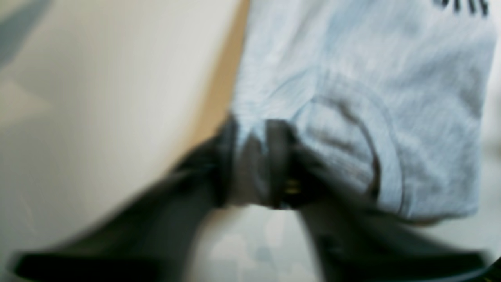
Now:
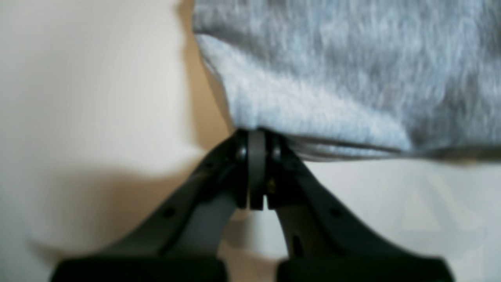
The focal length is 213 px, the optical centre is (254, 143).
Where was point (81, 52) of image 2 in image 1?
[200, 109]
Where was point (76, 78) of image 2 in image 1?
[193, 125]
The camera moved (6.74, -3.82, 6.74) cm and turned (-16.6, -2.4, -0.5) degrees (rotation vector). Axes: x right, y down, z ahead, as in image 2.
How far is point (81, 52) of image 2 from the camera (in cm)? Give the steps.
Match in image 1: (200, 109)
Lens distortion: small
Corrected for the turn = (200, 109) rotated by (16.6, 2.4, 0.5) degrees = (205, 41)
Disparity in x = 205 - 81 = 124 px
Pixels from centre = 205 - 254 = -49 px
Depth = (focal length · move right - pixels from centre · move ahead) / disparity = (213 · 6.74 - (-49) · 6.74) / 124 = (1435.62 - (-330.26)) / 124 = 1765.88 / 124 = 14.2 cm
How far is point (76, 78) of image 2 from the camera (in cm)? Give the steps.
Match in image 1: (193, 125)
Lens distortion: small
Corrected for the turn = (193, 125) rotated by (16.6, 2.4, 0.5) degrees = (199, 59)
Disparity in x = 199 - 76 = 123 px
Pixels from centre = 199 - 254 = -55 px
Depth = (focal length · move right - pixels from centre · move ahead) / disparity = (213 · 6.74 - (-55) · 6.74) / 123 = (1435.62 - (-370.7)) / 123 = 1806.32 / 123 = 14.7 cm
